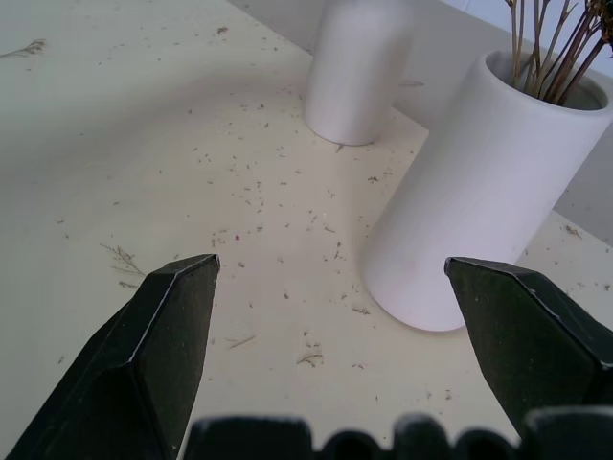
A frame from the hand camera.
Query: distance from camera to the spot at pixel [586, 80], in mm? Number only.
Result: 160
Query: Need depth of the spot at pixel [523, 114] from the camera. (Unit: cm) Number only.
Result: 15.2
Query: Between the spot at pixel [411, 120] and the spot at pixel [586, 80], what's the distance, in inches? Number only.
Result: 9.4
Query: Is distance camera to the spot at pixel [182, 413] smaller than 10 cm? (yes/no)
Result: yes
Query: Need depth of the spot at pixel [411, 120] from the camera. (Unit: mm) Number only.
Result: 395
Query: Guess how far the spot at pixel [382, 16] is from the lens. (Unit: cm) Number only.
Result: 27.1
